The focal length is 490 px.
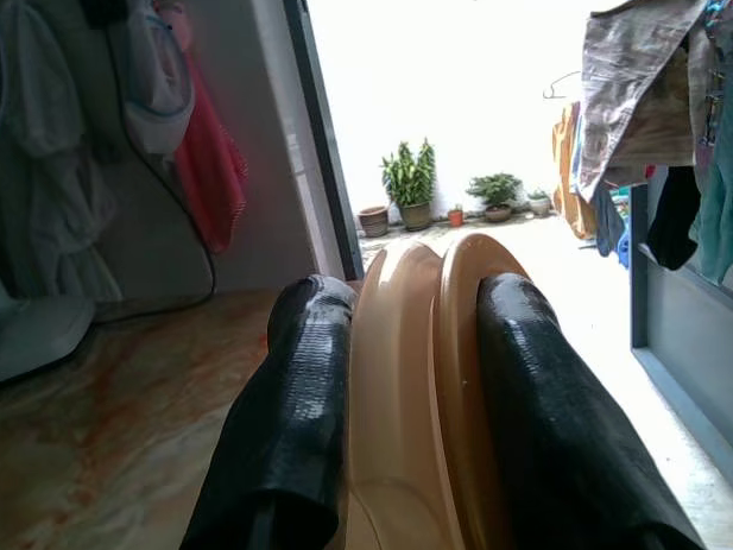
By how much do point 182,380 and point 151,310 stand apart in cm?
28.9

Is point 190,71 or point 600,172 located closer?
point 190,71

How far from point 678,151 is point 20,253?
1238 mm

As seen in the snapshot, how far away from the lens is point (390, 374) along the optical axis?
0.076 m

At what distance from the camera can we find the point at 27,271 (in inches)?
35.54

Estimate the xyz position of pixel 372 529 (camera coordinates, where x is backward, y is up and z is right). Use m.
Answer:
(-0.068, -0.037, 0.001)

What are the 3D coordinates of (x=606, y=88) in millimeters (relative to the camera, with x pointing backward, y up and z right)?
(-928, 371, 477)

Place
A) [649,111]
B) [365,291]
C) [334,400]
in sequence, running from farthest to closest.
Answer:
[649,111] > [365,291] > [334,400]

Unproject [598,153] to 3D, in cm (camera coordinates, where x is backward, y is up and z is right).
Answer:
(-95.4, 24.7, 47.2)

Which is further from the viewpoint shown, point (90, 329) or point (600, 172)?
point (600, 172)

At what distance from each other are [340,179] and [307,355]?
2.801 ft

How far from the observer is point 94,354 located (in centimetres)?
65.1

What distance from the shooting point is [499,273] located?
107 millimetres

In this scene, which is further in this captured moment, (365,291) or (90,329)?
(90,329)

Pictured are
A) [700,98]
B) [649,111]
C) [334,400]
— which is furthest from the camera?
[649,111]

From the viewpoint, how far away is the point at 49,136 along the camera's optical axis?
0.784 m

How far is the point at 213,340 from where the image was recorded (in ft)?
2.009

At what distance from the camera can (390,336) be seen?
8.1cm

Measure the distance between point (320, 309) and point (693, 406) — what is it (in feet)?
4.599

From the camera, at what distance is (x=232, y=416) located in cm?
6.7

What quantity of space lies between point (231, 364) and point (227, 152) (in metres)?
0.394

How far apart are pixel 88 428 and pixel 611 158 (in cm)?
95.2

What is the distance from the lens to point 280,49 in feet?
2.561
